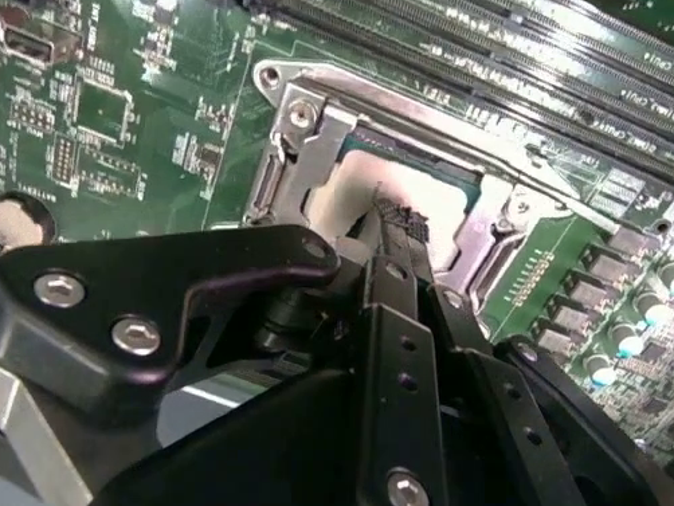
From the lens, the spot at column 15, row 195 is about 17.8 cm away.
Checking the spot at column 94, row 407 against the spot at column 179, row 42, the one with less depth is the spot at column 94, row 407.
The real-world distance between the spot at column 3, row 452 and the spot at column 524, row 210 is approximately 13.7 cm.
